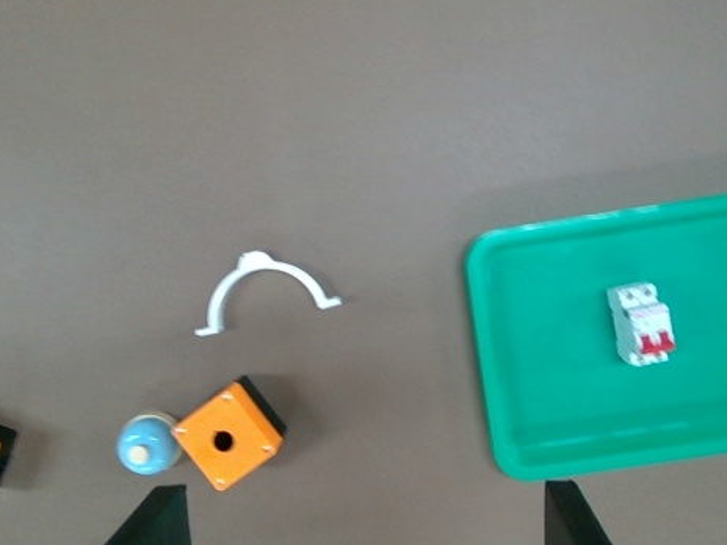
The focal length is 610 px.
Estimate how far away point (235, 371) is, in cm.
64.9
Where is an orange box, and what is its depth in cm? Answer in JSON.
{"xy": [234, 434], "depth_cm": 58.9}
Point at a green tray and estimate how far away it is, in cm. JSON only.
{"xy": [571, 411], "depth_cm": 64.8}
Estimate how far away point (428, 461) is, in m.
0.657
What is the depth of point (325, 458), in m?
0.658
